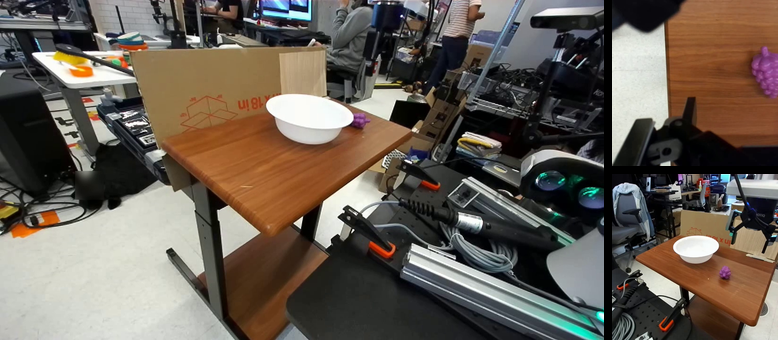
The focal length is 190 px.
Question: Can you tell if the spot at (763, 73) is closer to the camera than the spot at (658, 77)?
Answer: yes

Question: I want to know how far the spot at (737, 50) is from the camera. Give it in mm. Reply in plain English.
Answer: Roughly 276 millimetres.

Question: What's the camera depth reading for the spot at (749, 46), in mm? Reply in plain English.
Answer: I'd estimate 273 millimetres.

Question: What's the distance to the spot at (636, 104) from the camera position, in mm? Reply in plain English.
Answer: Depth: 1102 millimetres.

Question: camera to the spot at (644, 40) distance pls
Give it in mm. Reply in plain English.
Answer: Approximately 1010 millimetres.

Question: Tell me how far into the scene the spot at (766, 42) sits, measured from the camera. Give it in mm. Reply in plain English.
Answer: The spot at (766, 42) sits about 270 millimetres away.

